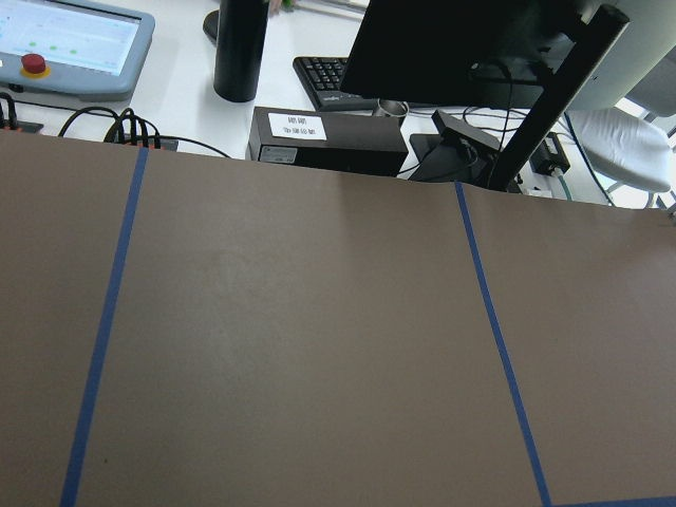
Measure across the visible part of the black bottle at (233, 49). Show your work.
True span ≈ 6.6 cm
Endpoints: (217, 48), (261, 52)
Apparent span = √((261 - 217)² + (52 - 48)²) = 44 px
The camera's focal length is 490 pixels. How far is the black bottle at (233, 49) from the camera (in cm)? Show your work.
Depth = focal length · true span / apparent span = 490 · 6.6 / 44 = 73.5 cm
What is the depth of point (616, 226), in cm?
70.6
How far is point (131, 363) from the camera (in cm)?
41.8
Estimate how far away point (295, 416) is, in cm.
43.0
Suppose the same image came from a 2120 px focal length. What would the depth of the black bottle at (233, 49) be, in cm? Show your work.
Depth = focal length · true span / apparent span = 2120 · 6.6 / 44 = 318.0 cm
